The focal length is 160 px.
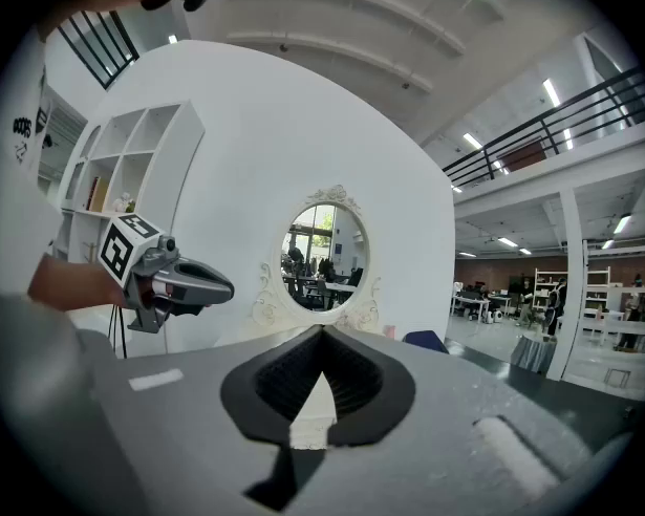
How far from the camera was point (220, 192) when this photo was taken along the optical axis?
0.663 metres

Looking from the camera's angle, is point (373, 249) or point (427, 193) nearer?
point (373, 249)

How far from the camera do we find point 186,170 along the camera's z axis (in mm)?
632

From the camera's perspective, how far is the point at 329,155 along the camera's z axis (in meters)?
0.776

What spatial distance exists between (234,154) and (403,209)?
1.010 meters

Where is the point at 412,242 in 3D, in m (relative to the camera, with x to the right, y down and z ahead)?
(0.557, -0.091, 0.899)

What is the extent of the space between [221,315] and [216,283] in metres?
0.610

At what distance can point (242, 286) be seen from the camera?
0.682m

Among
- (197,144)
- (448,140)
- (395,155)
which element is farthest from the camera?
(448,140)

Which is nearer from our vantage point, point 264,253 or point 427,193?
point 264,253

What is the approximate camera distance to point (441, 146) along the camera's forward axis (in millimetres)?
3455

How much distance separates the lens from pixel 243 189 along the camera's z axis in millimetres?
684

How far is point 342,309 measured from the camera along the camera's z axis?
0.792m

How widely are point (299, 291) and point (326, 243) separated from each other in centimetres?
27.5

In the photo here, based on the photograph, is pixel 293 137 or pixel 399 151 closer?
pixel 293 137

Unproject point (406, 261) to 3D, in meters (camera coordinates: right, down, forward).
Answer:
(0.502, 0.025, 0.884)

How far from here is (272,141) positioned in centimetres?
71.1

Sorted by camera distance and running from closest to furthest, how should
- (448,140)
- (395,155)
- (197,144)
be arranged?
(197,144) < (395,155) < (448,140)

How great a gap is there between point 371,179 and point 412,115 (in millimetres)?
4337

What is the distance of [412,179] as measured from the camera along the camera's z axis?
91.9cm

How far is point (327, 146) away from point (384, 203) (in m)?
0.462

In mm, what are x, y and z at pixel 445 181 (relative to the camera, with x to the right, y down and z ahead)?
(1010, -617, 1028)

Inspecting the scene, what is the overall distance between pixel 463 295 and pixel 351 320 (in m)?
7.417
